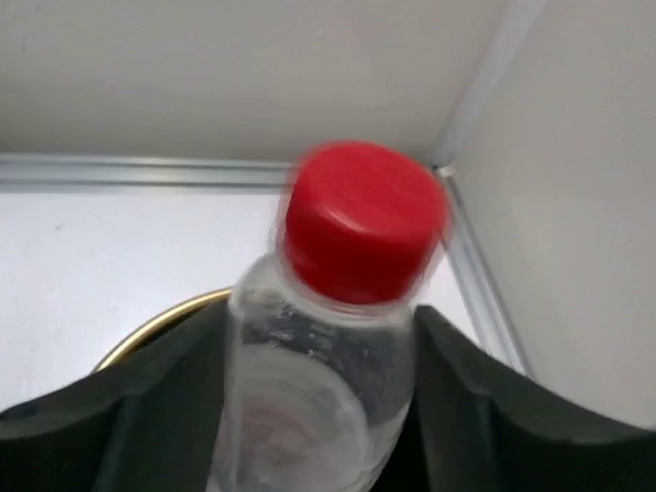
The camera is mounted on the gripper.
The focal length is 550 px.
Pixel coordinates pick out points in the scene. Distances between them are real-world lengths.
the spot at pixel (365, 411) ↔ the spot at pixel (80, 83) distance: 59.6 cm.
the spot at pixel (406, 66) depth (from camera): 68.1 cm.
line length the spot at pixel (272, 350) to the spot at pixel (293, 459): 3.4 cm.
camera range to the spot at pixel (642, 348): 49.8 cm.
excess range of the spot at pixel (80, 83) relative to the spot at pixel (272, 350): 48.0 cm.
